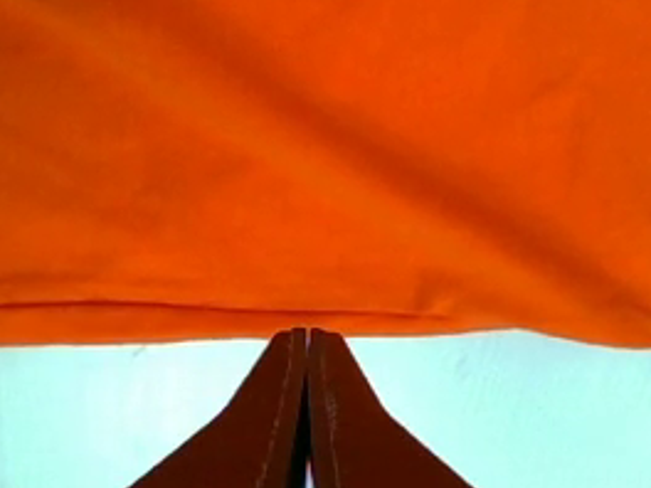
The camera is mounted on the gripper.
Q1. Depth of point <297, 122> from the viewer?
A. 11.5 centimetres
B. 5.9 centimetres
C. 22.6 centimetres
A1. C

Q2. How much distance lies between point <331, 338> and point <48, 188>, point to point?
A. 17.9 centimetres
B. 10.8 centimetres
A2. B

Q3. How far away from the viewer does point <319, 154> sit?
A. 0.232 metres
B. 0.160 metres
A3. A

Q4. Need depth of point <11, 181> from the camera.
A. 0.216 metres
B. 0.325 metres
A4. A

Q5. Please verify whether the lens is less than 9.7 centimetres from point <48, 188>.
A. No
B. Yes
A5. A

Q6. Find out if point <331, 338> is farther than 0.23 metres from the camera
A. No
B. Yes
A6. A

